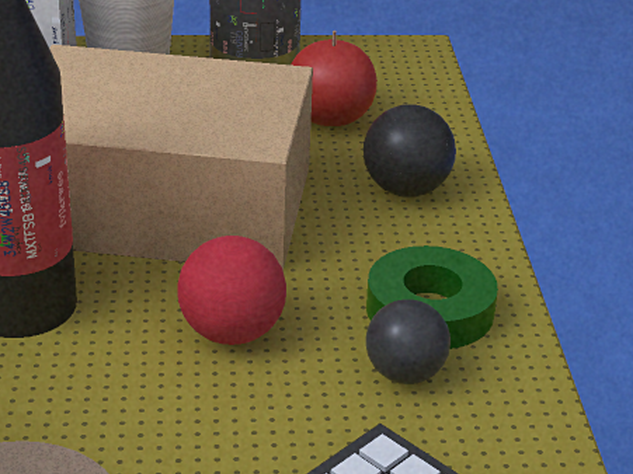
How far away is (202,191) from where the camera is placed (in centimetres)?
75.2

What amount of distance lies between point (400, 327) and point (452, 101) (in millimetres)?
320

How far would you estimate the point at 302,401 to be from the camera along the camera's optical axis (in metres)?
0.683

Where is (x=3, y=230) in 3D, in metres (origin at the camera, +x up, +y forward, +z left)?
(0.003, 0.680, 0.156)

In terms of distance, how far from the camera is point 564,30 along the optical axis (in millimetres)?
2861

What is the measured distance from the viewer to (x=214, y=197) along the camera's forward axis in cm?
75.3

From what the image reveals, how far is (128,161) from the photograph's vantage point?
0.748 m

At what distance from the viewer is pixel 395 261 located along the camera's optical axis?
756mm

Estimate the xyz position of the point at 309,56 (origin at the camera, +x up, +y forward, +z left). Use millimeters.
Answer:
(118, 893, 5)

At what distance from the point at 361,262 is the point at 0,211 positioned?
0.216 m

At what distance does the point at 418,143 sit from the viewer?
0.812 meters

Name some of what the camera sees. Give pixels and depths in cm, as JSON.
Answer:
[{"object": "bottle", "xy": [3, 135], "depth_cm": 65.0}, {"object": "ball", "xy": [232, 289], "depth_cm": 68.3}, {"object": "box", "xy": [181, 150], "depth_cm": 74.2}]

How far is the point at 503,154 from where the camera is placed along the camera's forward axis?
2416 mm
